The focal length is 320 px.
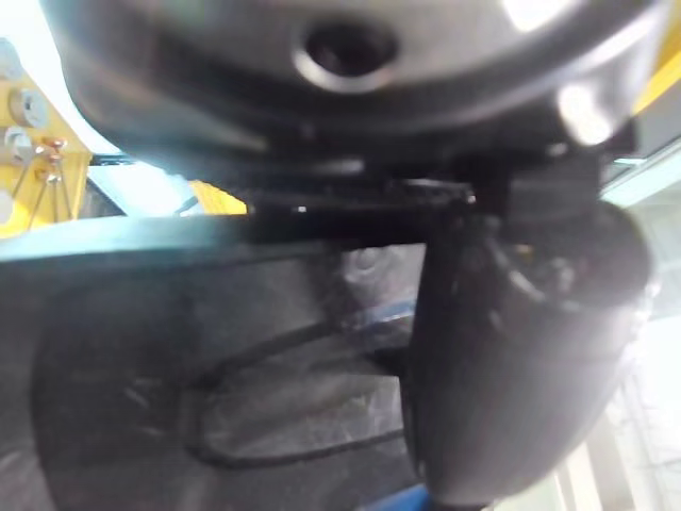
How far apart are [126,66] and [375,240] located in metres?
0.057

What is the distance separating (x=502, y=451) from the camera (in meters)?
0.068

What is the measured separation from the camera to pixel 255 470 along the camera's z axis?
0.090 meters

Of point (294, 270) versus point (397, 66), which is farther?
point (294, 270)

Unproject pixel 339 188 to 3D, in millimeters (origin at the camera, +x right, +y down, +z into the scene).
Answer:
(-3, -17, 64)

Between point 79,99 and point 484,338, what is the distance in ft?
0.253

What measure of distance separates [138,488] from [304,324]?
55mm

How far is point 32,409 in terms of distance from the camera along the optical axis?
6.3 cm

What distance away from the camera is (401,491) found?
10.7 cm

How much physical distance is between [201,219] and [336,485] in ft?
0.292

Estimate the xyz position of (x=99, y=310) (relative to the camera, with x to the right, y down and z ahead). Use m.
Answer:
(-0.052, 0.008, 0.065)

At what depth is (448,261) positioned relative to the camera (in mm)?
62

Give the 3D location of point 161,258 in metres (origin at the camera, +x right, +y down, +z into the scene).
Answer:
(-0.040, -0.003, 0.066)

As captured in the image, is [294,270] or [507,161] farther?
[294,270]

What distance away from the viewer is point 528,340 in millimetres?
51

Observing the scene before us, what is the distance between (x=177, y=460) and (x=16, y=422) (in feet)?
0.110

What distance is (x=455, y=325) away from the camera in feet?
0.204

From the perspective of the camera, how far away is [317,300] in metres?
0.083

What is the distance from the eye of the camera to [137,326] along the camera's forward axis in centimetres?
6.8

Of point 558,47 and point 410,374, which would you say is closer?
point 558,47
